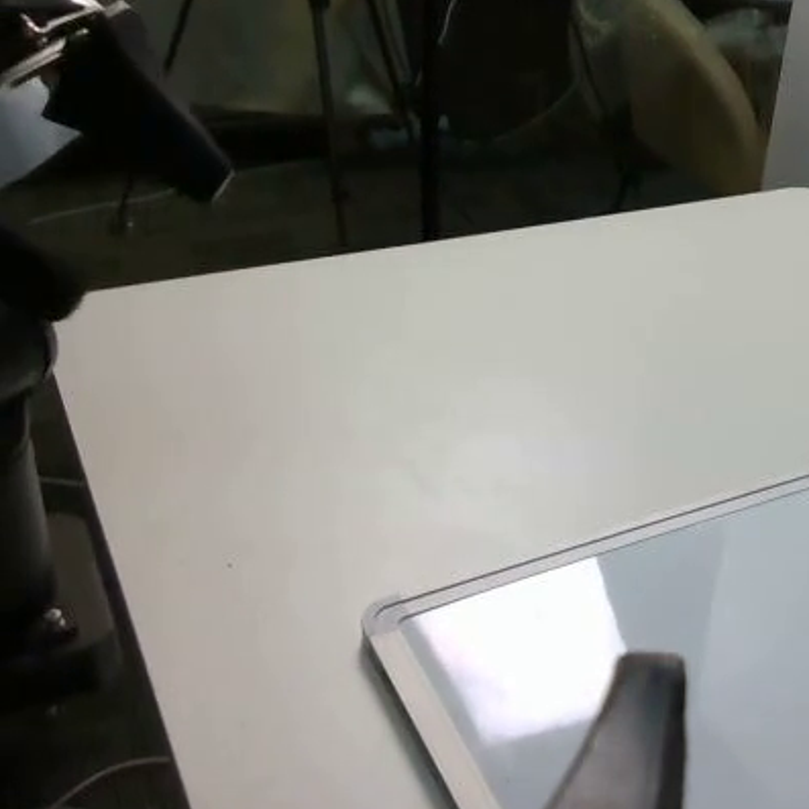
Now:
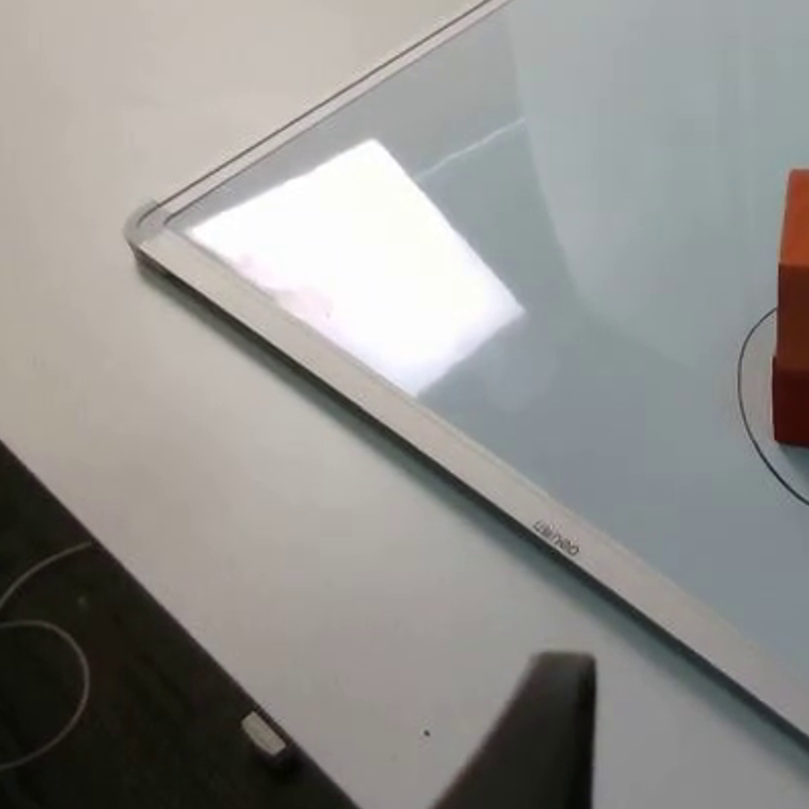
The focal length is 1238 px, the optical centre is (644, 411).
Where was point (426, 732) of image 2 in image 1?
out of view
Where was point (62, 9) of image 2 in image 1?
[383, 370]
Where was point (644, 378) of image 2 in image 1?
out of view
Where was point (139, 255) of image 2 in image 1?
[366, 645]
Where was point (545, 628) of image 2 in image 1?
out of view
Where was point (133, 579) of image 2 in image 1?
out of view
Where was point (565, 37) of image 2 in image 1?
[797, 559]
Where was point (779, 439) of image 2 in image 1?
out of view
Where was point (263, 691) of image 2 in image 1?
out of view
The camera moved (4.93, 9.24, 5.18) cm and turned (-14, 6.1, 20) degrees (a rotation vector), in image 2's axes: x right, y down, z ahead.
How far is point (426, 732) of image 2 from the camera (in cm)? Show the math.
In image 1: out of view, so can't triangulate
Estimated depth ≈ 41.9 cm
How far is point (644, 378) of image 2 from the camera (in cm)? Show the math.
In image 1: out of view, so can't triangulate
Estimated depth ≈ 50.9 cm
